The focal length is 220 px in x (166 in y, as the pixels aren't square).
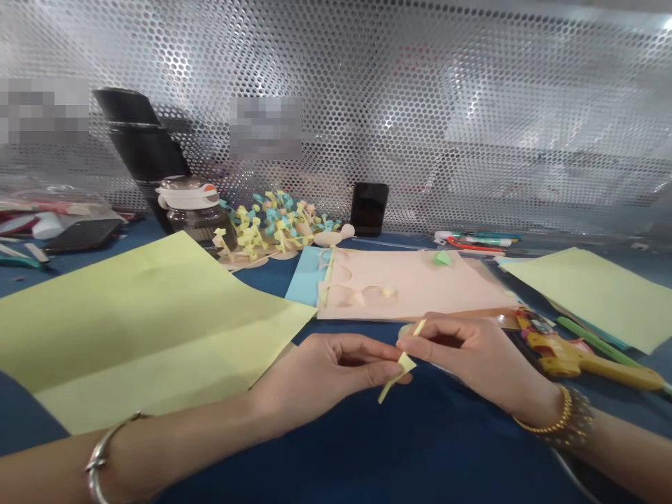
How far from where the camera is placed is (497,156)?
431 millimetres

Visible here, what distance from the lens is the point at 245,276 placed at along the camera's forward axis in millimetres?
374

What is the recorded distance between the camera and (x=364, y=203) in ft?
3.768

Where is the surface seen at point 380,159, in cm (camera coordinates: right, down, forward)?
(9.2, -25.3, 44.6)

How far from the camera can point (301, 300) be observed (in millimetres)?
322

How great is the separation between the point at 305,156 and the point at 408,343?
1.532 ft

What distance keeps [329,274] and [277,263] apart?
0.109 metres

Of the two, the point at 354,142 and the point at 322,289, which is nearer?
the point at 322,289

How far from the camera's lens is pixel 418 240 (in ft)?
1.730

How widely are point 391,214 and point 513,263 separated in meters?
0.280

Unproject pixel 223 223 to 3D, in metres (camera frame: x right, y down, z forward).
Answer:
(-0.202, -0.068, 0.410)

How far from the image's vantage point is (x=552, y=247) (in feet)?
1.717

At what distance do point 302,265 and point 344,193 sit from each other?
24.1 cm

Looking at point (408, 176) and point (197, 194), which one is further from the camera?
point (408, 176)

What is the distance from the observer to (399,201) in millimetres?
500

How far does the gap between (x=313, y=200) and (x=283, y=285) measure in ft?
0.930

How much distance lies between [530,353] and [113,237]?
75.6 cm

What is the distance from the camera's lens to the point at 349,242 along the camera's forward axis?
1.666ft

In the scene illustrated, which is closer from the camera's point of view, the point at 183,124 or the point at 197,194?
the point at 197,194

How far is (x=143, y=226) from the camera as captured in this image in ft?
1.763

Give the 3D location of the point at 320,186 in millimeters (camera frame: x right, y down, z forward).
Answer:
(-32, -194, 490)
